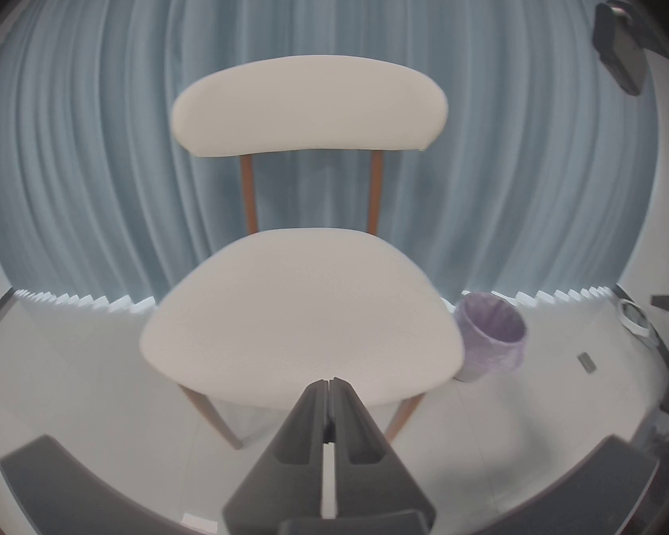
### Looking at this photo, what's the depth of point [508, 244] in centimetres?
73.1 cm

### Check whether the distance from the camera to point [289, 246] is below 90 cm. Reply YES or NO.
YES

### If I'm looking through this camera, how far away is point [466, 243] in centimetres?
73.4 cm

